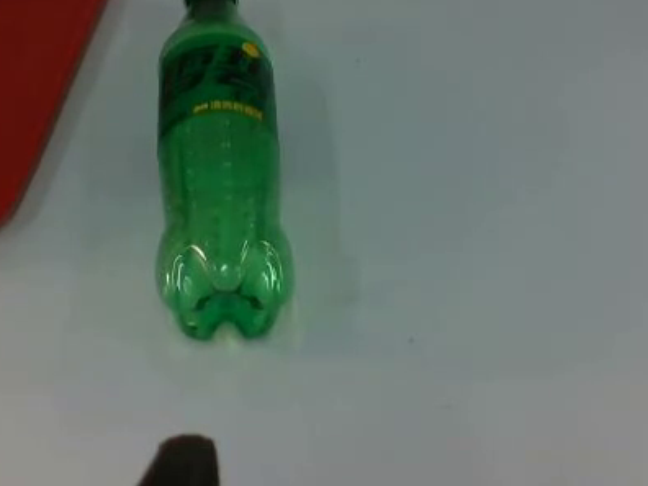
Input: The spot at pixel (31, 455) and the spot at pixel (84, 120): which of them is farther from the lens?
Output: The spot at pixel (84, 120)
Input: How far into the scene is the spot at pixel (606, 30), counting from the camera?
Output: ~61.1cm
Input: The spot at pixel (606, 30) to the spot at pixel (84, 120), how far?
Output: ~31.4cm
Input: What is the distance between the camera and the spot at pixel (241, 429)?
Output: ~43.2cm
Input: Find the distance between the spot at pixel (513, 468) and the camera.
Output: ~42.5cm
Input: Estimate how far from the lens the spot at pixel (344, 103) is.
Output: ~56.5cm
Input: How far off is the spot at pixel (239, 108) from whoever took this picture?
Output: ~48.1cm
